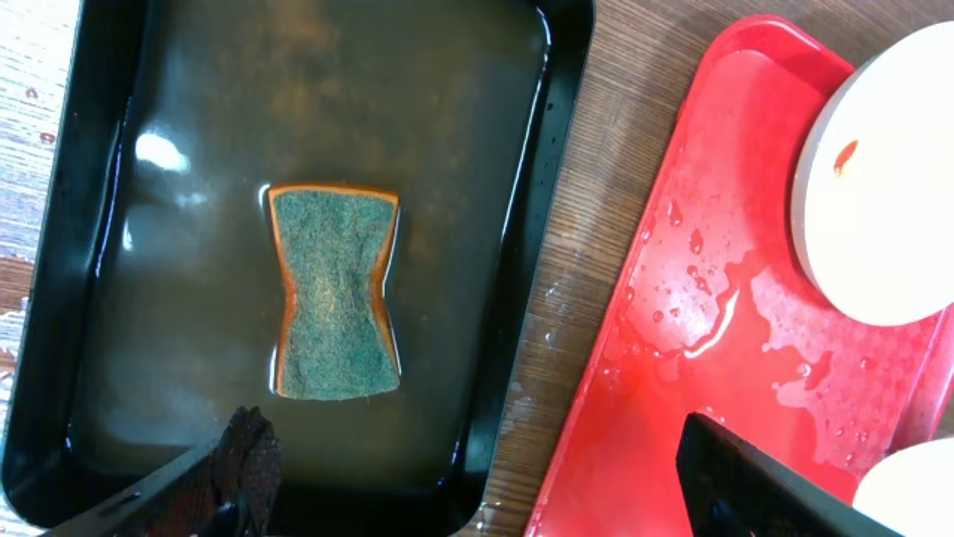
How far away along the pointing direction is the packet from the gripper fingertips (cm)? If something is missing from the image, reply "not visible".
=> not visible
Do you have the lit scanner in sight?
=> No
